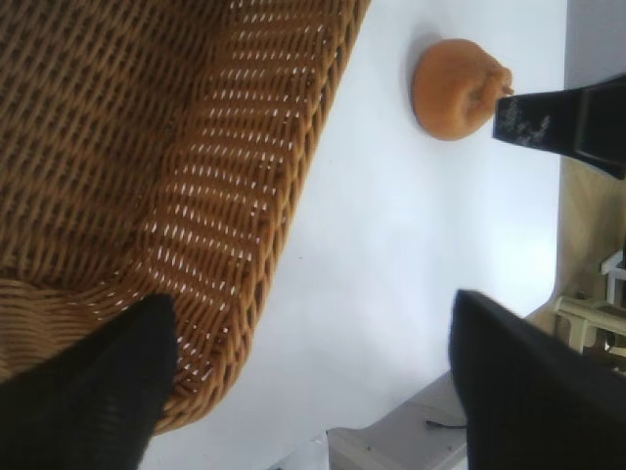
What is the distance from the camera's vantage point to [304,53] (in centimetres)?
24.5

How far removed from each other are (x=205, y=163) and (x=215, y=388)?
0.111 m

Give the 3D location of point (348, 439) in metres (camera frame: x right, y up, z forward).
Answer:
(0.026, -0.188, 0.435)

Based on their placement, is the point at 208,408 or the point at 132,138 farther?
the point at 132,138

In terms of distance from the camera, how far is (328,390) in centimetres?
41.3

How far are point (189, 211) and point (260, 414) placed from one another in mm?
180

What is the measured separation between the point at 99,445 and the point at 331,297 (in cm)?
31.5

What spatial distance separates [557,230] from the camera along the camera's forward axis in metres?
0.705

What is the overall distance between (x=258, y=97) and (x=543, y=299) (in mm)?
608

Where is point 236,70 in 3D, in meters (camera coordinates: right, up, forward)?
(-0.044, 0.080, 0.270)

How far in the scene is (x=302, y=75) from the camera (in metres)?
0.240

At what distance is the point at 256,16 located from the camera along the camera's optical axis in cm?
27.1

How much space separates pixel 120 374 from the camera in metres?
0.092

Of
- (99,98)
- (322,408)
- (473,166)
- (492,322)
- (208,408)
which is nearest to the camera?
(492,322)

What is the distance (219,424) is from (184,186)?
0.170 m

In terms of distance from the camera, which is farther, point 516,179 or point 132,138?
point 516,179

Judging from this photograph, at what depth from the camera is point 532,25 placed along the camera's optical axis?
1.758 feet

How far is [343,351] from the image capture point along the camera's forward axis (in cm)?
41.8

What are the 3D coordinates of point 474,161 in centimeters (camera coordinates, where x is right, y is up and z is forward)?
(15.8, 5.9, 51.2)

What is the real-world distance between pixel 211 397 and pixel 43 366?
0.138 m

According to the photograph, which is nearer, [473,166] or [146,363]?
[146,363]

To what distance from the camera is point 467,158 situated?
1.639 ft

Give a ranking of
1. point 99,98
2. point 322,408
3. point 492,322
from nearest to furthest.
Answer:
point 492,322
point 99,98
point 322,408
